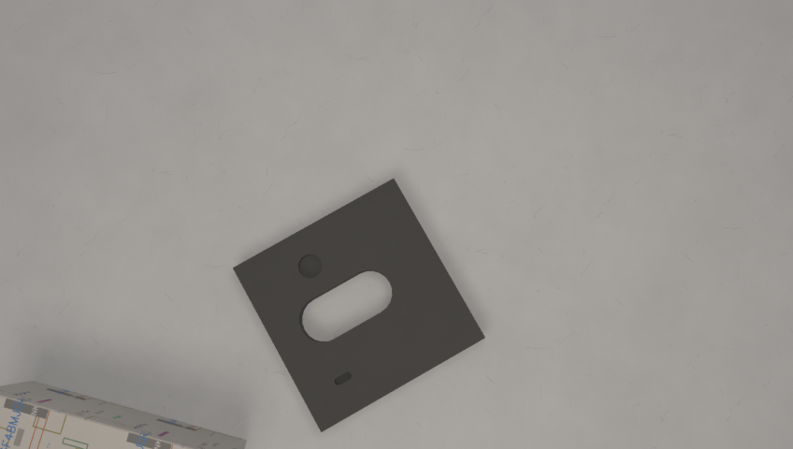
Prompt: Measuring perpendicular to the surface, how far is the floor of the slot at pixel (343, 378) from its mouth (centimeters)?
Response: 1 cm

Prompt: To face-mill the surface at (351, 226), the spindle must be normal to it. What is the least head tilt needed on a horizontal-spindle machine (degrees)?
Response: 90°

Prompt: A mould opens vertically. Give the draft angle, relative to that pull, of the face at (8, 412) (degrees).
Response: 90°

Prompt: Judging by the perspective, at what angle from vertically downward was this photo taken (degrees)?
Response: 7°

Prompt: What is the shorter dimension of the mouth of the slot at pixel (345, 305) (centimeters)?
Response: 3 cm

